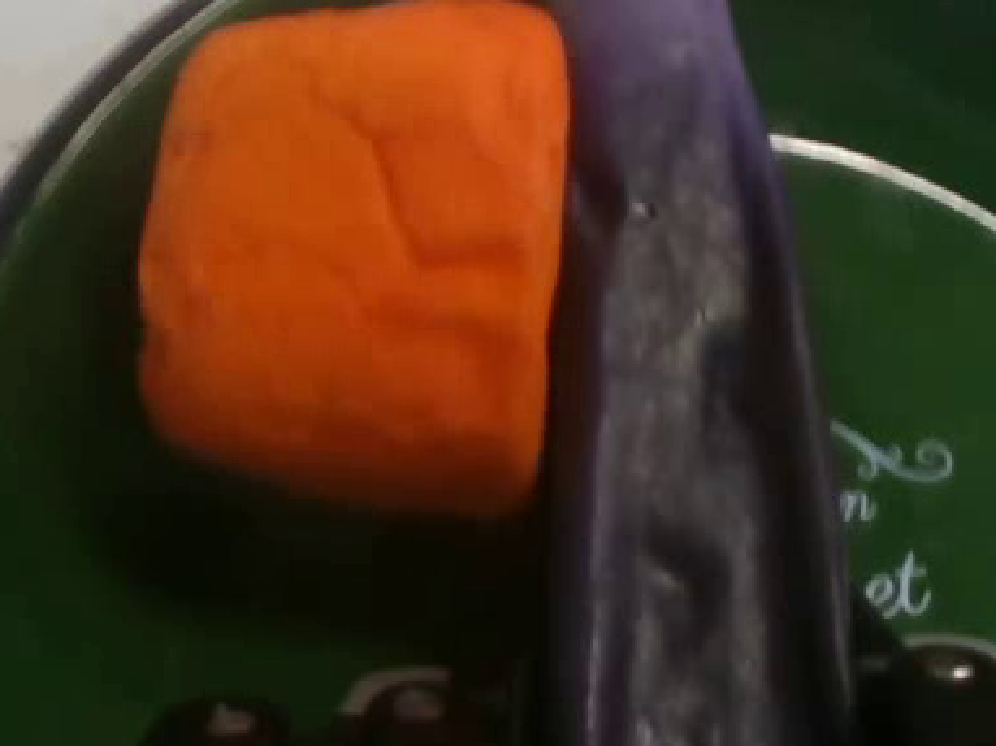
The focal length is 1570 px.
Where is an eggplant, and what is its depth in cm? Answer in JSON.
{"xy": [698, 653], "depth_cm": 15.0}
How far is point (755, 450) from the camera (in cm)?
15.9
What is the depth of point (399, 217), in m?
0.16
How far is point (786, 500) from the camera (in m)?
0.16
